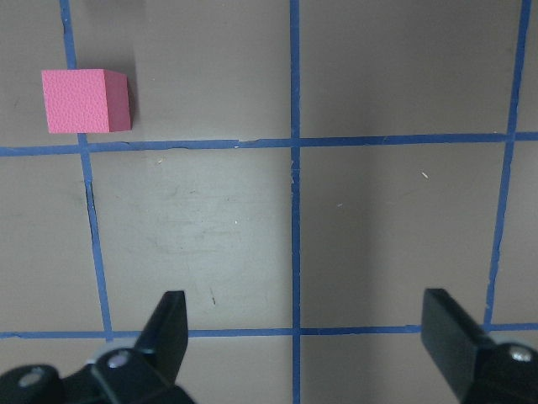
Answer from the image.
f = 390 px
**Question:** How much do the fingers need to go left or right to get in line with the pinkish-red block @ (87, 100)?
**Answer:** Should be 19.7 centimetres to the left.

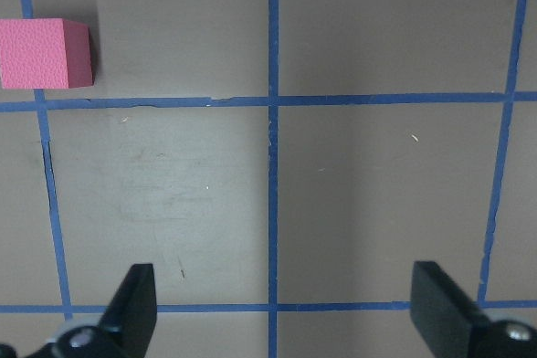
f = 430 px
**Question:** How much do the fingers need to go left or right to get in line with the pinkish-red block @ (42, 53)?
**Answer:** Should be 19.8 centimetres to the left.

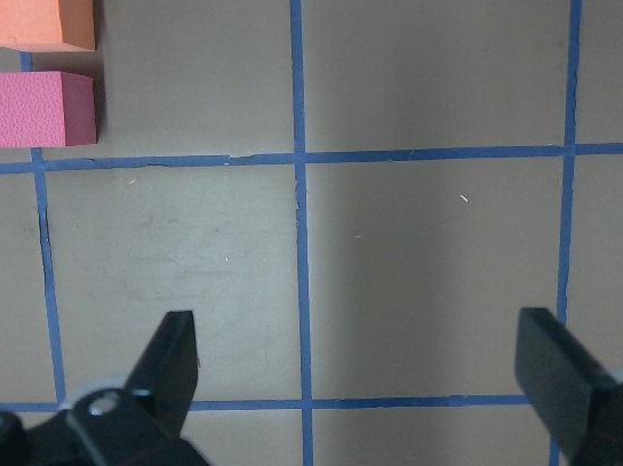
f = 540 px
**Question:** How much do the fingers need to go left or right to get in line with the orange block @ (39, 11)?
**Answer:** Should be 23.1 centimetres to the left.

